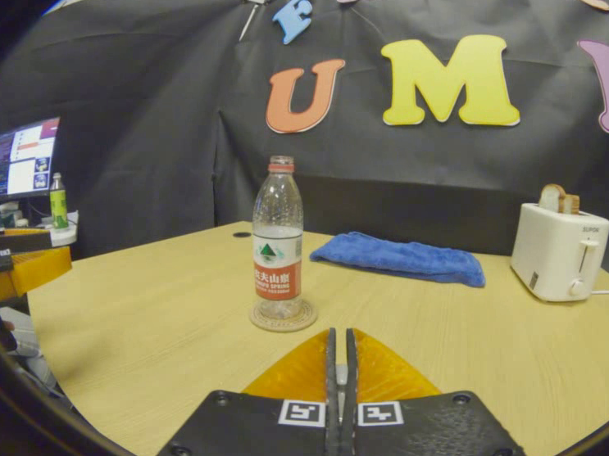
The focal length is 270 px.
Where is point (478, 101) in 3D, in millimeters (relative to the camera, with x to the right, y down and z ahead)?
(408, -352, 456)

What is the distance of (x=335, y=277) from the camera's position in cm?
47.7

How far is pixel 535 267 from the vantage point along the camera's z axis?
0.312 meters

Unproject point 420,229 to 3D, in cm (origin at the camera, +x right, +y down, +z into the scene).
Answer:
(29.3, 0.7, 61.9)

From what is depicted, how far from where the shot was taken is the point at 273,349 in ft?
0.870

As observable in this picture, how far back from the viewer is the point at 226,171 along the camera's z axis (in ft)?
3.424

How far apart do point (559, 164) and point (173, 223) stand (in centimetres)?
129.5

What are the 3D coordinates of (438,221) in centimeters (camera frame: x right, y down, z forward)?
(32.9, -1.6, 58.5)

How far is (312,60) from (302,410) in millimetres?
1032

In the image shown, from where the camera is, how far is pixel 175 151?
949 millimetres

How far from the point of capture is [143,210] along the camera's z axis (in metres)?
0.909

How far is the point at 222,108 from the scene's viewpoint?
1.016 m

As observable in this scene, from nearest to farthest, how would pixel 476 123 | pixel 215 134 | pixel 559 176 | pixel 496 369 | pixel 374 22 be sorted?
1. pixel 496 369
2. pixel 559 176
3. pixel 476 123
4. pixel 374 22
5. pixel 215 134

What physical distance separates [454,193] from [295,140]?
1.785 ft

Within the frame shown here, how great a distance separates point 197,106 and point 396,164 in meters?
0.897

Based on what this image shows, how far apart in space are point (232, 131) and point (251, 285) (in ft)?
2.681

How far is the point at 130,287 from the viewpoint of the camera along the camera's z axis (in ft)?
1.301

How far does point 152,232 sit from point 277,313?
863mm

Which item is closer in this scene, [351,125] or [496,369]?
[496,369]

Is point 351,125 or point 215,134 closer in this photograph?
point 351,125

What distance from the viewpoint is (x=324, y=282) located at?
455mm

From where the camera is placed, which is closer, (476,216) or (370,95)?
(476,216)

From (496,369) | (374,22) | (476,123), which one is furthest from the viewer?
(374,22)
